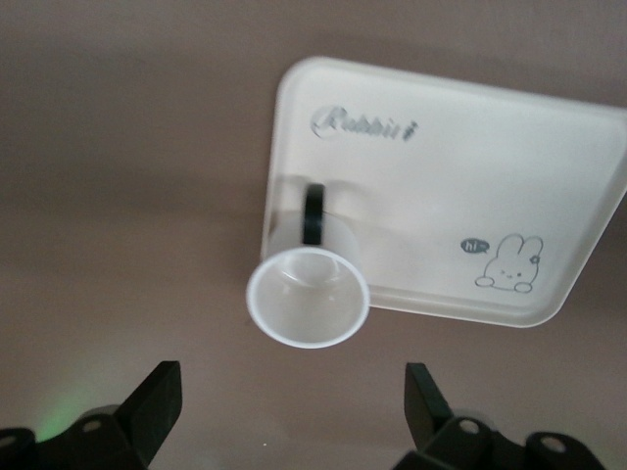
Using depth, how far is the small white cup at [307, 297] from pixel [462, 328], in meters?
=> 0.179 meters
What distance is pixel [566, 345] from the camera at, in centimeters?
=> Around 41.8 centimeters.
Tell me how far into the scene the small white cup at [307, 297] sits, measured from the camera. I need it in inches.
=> Roughly 14.5 inches.
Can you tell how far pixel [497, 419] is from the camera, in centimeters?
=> Pixel [497, 419] sits about 47.5 centimeters away.
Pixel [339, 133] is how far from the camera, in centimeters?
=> I'd say 32.1 centimeters.
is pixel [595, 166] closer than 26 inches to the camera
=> Yes
